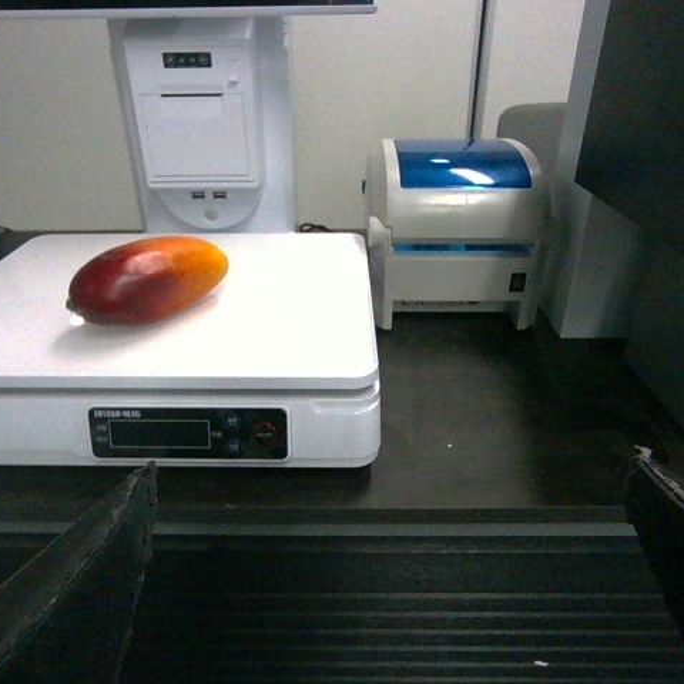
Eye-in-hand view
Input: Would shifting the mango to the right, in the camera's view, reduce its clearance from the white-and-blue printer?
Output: yes
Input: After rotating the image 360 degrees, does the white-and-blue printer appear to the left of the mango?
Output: no
